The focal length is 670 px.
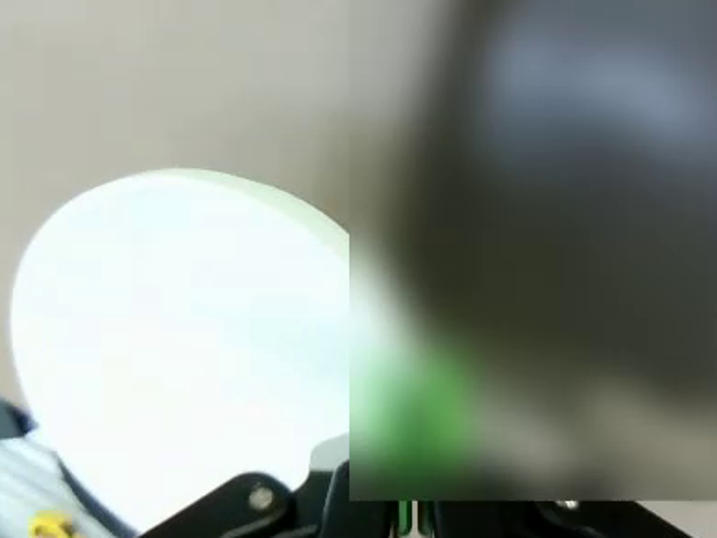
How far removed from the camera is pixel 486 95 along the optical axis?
9.78 inches

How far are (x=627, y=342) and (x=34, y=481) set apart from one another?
605mm

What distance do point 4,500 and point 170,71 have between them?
59.6 centimetres

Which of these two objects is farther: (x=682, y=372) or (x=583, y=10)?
(x=682, y=372)

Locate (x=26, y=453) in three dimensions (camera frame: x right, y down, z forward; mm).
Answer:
(-337, 191, 609)

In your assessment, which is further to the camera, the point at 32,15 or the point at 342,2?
the point at 32,15

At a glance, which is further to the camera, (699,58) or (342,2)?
(342,2)

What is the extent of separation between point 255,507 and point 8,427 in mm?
604

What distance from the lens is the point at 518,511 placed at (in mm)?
95

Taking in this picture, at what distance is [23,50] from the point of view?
11.93 inches

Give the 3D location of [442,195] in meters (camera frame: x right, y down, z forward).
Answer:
(0.034, -0.030, 0.267)

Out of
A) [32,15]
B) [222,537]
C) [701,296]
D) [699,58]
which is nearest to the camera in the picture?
[222,537]

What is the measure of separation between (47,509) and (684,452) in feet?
2.032

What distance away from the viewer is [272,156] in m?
0.284

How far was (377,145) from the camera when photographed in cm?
27.1

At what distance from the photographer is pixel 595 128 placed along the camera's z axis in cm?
24.1

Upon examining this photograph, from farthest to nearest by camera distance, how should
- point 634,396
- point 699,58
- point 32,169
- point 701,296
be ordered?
point 32,169 > point 634,396 > point 701,296 > point 699,58

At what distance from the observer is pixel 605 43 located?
230mm

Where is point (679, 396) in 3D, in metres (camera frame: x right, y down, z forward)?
(0.138, 0.058, 0.266)

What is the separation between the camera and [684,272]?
250mm

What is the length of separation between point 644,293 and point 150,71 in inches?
9.30

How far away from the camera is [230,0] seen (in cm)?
26.8

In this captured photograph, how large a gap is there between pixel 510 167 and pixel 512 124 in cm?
1.7
